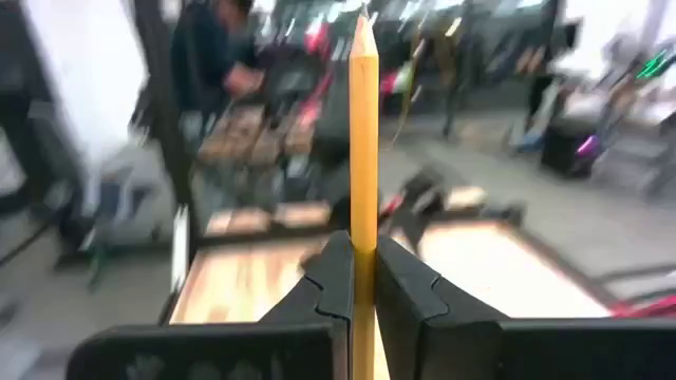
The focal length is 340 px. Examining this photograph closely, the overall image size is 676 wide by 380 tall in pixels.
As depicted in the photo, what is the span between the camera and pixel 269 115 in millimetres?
2020

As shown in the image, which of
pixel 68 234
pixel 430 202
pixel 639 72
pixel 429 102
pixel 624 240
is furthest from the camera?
pixel 429 102

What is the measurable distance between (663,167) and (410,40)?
2711mm

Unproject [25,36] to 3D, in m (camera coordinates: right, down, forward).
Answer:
(-2.518, -1.226, 2.773)

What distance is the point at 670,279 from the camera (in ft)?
6.29

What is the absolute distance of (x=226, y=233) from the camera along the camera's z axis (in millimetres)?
802

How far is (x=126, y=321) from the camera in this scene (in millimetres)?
1735

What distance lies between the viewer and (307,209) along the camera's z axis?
928 millimetres

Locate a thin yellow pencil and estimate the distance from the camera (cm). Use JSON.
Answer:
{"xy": [362, 126], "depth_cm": 8.8}

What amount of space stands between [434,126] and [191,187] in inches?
163.28

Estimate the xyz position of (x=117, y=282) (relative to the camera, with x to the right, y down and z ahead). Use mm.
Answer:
(-1301, 567, 2034)

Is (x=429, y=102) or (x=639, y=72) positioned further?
(x=429, y=102)

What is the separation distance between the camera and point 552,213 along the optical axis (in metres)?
2.65

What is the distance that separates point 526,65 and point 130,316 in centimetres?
434.0

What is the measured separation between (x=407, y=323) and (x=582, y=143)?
3730 mm

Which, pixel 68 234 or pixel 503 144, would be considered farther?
pixel 503 144

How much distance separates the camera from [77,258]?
2291 millimetres

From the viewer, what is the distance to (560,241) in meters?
2.27
